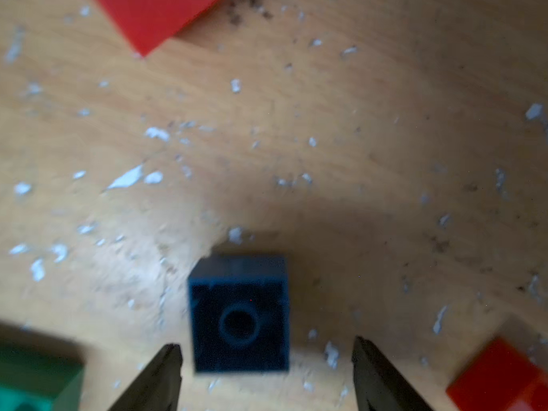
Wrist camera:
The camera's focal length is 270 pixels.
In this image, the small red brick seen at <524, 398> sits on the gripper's right.
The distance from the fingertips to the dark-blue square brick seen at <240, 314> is 0.7 in.
